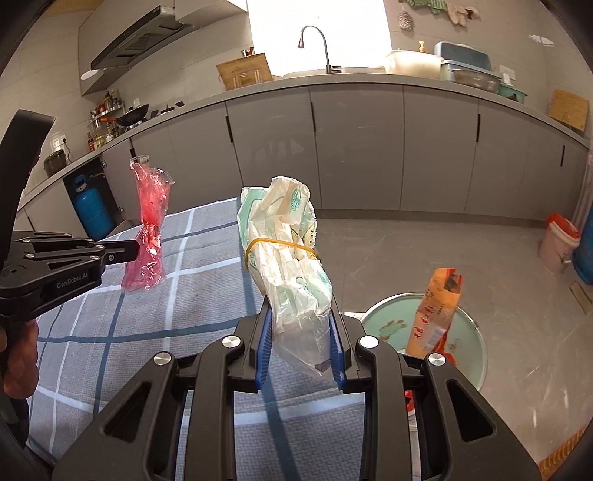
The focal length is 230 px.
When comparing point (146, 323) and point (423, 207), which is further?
point (423, 207)

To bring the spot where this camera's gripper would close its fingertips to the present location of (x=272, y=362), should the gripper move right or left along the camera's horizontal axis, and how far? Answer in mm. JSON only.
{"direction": "left", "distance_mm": 23}

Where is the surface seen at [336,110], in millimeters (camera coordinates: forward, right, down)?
(896, 176, -597)

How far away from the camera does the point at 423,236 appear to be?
1.063 m

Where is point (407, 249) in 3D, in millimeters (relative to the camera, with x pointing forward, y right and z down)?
(1004, 528, 32)

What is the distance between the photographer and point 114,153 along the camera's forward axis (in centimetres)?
121.6

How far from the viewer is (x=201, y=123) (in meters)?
1.034

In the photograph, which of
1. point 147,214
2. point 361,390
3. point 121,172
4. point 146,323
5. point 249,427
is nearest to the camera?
point 361,390

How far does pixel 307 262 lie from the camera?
0.424ft

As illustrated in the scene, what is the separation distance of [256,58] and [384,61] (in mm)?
800

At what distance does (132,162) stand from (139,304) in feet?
0.654

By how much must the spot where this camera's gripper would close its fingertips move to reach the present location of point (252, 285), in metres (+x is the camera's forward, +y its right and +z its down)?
(0.136, -0.055, 0.014)

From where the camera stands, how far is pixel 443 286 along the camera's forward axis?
27.0 centimetres

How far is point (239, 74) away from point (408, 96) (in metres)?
1.078

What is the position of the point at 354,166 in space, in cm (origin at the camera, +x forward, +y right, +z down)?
(104.5, 28.0, -37.4)

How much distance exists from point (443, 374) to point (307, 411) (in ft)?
0.427

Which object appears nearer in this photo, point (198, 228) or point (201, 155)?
point (198, 228)

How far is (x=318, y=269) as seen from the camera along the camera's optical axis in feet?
0.412

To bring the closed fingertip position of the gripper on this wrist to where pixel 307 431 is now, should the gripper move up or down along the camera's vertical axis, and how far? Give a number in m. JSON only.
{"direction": "down", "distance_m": 0.103}

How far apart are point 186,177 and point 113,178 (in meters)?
0.819

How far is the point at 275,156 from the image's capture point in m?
1.096

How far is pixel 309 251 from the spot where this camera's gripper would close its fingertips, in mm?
34

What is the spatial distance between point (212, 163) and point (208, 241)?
3.254 ft

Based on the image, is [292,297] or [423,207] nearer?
[292,297]

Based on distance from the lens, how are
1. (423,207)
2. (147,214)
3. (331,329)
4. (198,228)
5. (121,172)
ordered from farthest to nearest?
(121,172)
(423,207)
(198,228)
(147,214)
(331,329)

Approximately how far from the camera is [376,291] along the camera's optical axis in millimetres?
849

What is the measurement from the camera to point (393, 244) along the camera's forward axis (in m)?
1.049
